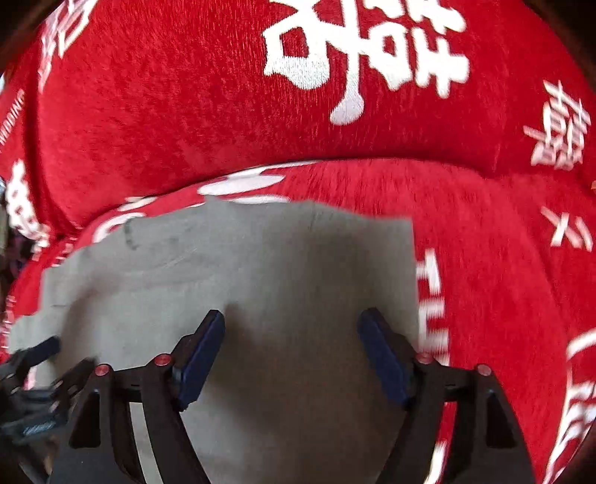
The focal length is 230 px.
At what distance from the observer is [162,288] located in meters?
0.155

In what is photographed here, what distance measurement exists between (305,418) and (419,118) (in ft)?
0.794

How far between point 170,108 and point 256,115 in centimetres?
8.6

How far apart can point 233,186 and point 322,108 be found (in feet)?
0.396

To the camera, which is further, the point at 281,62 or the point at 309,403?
the point at 281,62

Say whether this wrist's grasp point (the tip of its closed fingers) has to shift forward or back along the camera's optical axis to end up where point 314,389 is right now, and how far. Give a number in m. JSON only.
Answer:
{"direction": "back", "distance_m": 0.034}

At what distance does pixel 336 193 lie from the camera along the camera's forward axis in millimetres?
194

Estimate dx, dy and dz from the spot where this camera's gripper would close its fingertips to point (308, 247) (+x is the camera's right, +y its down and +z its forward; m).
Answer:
(0.009, -0.041, 0.015)

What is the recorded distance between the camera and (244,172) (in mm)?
252

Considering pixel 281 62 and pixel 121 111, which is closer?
pixel 281 62

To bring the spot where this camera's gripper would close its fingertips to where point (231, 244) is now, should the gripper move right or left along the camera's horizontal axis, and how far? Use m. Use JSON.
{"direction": "left", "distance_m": 0.046}

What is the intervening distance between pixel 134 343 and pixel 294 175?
0.689 ft

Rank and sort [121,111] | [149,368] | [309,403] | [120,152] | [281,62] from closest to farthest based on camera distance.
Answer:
[149,368], [309,403], [281,62], [121,111], [120,152]

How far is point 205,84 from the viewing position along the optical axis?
0.485 ft

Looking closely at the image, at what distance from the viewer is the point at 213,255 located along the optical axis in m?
0.163

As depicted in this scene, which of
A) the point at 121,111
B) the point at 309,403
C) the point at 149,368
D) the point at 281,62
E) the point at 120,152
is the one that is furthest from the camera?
the point at 120,152

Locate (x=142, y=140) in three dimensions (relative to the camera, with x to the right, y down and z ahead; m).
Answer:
(-0.162, -0.123, 0.187)

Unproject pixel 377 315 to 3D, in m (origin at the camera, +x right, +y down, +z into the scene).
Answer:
(0.039, 0.028, 0.098)

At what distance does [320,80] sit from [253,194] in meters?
0.124

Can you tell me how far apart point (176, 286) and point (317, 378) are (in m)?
0.118

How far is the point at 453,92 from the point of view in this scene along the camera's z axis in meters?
0.131

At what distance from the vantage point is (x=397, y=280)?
11.3cm

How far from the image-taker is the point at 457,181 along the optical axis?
187mm

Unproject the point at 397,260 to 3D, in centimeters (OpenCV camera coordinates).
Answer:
(5.9, 0.3, 11.9)

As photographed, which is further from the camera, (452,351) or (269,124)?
(269,124)

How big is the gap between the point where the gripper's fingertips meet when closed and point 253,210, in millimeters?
96

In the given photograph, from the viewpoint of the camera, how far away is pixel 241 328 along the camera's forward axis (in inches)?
4.83
